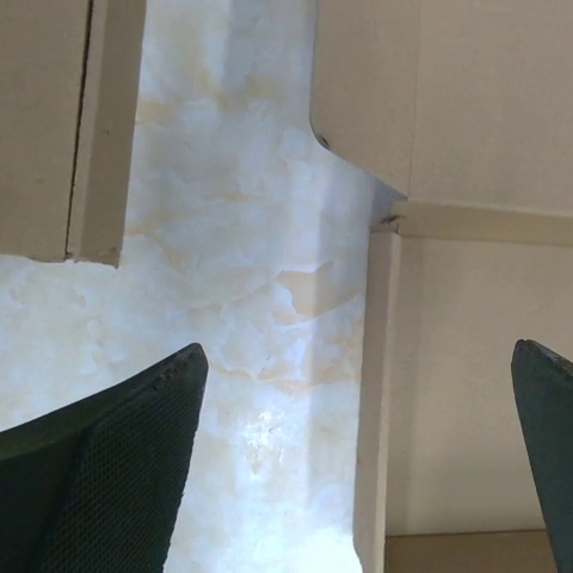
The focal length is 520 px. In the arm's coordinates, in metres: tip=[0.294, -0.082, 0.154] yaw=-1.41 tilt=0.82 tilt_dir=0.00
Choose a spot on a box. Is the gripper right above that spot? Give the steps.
Box: at (35, 59)
Spot straight below the gripper: (319, 304)
Offset right in the image ~ -0.115 m
Offset up in the image ~ 0.103 m
Image right, in the arm's axes = (cos(yaw), sin(yaw)) = (cos(-1.41), sin(-1.41)) = (0.160, -0.987)
Image up, in the arm's axes = (-sin(yaw), cos(yaw)) = (0.987, 0.160)
Move = offset right * image right + offset up * image up = -0.115 * (0.160, -0.987) + 0.103 * (0.987, 0.160) = (0.083, 0.130) m
Target = tip + move = (0.294, -0.082) + (0.083, 0.130) = (0.377, 0.048) m
Length of the move = sqrt(0.083**2 + 0.130**2) = 0.154 m
Lined up (within 0.02 m)? 0.154 >= 0.02, so no
